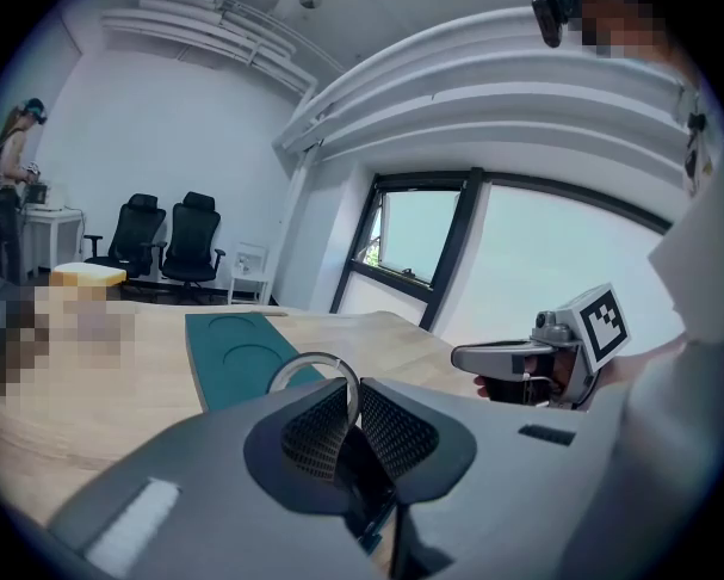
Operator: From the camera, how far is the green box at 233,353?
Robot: Somewhere near 211 millimeters.
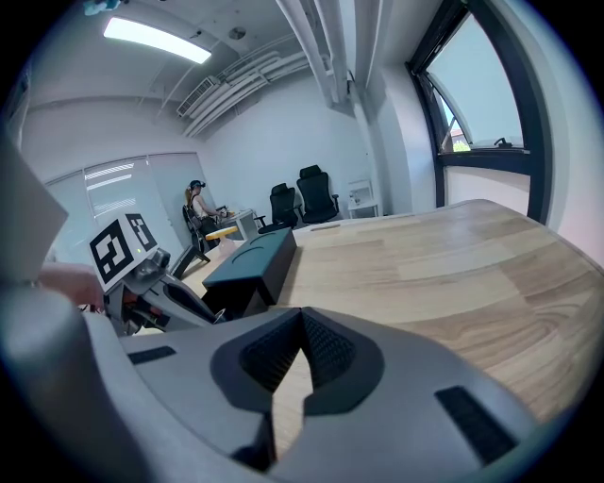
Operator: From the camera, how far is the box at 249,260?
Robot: Somewhere near 287 millimeters.
